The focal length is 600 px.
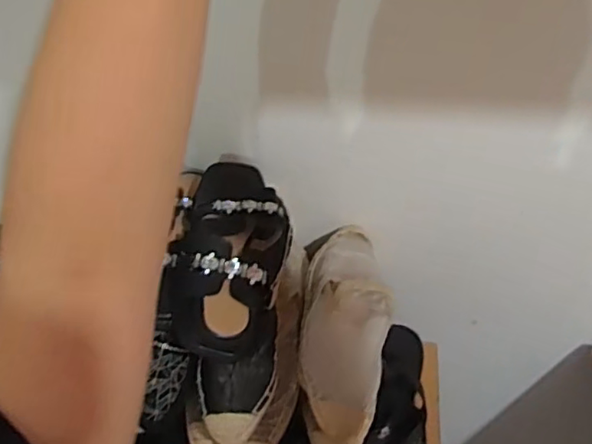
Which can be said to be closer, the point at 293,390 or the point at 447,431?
the point at 293,390

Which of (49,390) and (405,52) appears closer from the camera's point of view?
(49,390)

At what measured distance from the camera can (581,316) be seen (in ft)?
2.973

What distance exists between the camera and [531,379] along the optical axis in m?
0.999

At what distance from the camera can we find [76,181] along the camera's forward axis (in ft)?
0.743

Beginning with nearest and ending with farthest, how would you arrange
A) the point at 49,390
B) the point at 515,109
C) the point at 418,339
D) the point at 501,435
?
the point at 49,390 < the point at 515,109 < the point at 418,339 < the point at 501,435

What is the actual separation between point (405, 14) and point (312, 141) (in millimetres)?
189

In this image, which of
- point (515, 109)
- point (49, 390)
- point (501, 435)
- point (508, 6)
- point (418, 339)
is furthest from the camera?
point (501, 435)

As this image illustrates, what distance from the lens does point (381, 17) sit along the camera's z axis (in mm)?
637

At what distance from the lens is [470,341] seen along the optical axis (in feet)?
3.162

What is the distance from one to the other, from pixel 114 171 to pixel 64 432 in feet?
0.333

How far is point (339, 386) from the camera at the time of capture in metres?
0.622

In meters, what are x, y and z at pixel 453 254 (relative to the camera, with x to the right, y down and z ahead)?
(0.226, 0.046, 0.893)

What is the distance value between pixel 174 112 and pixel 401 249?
2.232ft

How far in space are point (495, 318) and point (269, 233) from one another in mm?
427

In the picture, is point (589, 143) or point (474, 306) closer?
point (589, 143)

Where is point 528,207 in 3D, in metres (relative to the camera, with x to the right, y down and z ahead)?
(0.307, -0.021, 0.829)

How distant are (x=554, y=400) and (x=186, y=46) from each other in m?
1.518

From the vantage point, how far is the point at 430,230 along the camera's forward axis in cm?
87.2

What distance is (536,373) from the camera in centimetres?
98.9

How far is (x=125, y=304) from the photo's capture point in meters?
0.247

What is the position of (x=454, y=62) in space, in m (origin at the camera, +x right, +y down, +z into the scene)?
(0.174, -0.178, 0.678)

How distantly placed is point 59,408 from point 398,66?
0.560 m
